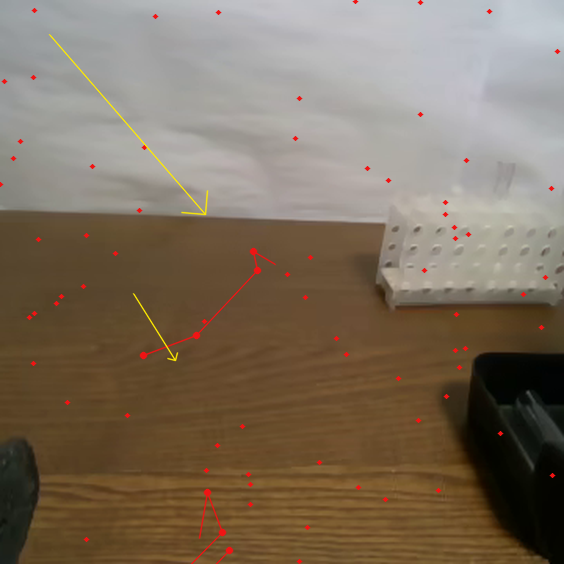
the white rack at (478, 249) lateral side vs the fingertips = right
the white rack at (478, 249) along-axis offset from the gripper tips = 361 millimetres
